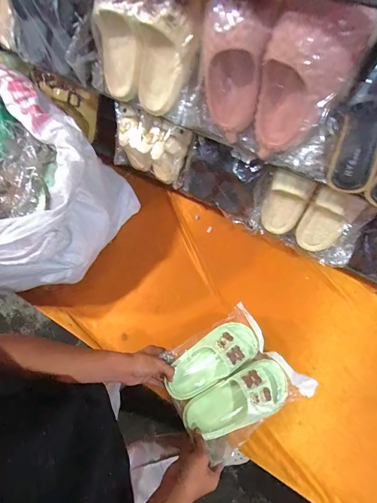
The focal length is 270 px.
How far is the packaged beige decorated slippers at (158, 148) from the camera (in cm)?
73.5
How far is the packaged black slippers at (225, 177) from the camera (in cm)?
68.4
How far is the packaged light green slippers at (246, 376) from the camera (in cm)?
58.8
